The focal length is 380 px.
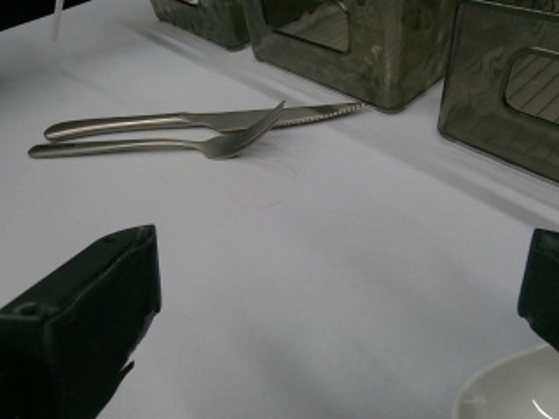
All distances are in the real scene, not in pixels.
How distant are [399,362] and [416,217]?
0.07 metres

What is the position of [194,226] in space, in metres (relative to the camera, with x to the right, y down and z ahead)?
(-0.044, 0.009, 0.204)

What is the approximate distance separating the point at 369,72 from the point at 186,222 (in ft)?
0.46

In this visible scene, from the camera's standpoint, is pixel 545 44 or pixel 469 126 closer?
pixel 545 44

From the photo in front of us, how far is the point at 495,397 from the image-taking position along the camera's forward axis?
0.12 metres

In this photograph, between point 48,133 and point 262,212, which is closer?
point 262,212

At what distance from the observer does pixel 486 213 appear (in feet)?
0.57

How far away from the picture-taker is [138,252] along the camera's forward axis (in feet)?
0.25

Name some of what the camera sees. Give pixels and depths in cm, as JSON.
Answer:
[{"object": "steel knife", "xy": [193, 123], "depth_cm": 26.4}, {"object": "white spoon", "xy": [523, 393], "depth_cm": 12.2}]

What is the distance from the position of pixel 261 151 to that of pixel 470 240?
130 millimetres

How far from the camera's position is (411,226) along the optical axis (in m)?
0.18

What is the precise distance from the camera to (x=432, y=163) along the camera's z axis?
202 mm

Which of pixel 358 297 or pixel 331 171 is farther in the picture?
pixel 331 171

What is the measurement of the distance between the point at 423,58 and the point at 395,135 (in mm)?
53

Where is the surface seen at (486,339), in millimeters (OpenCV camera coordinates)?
(77, 48, 136)

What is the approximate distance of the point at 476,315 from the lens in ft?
0.47

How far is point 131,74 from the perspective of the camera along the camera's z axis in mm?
342

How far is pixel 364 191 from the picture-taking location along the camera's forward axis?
0.20m
